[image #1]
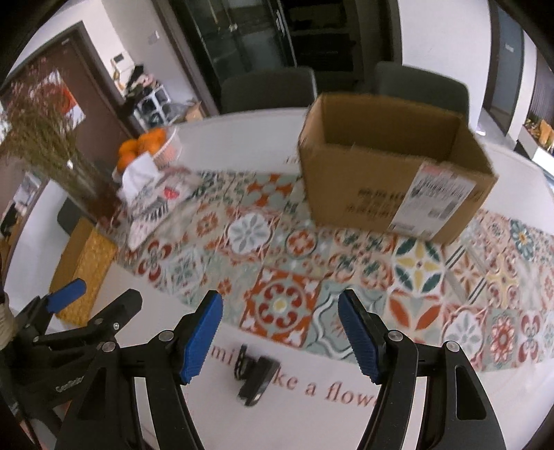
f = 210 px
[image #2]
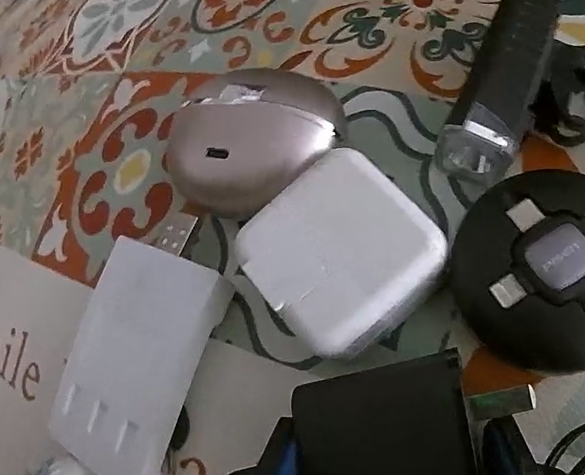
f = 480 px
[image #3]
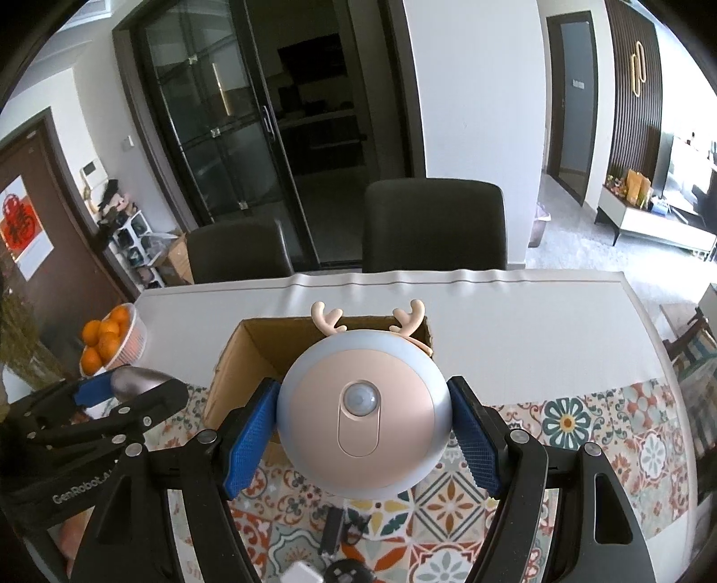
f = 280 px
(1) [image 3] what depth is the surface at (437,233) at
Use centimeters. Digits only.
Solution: 67.5
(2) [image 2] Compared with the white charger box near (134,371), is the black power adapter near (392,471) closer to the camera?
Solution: yes
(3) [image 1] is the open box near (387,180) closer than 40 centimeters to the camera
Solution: yes
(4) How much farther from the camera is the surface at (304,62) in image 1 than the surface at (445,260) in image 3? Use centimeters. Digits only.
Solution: 166.2
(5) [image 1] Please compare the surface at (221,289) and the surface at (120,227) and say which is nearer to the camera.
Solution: surface at (221,289)
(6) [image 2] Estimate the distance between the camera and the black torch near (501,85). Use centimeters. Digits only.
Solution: 11.8
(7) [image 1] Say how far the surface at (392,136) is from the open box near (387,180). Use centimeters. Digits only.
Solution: 14.7
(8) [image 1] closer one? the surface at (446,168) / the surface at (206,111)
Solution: surface at (446,168)
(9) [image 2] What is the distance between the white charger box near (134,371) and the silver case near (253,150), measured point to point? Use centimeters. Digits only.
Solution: 7.5
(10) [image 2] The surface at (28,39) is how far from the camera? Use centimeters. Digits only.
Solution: 29.7
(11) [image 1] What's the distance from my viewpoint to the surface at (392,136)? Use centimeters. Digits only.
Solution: 28.4
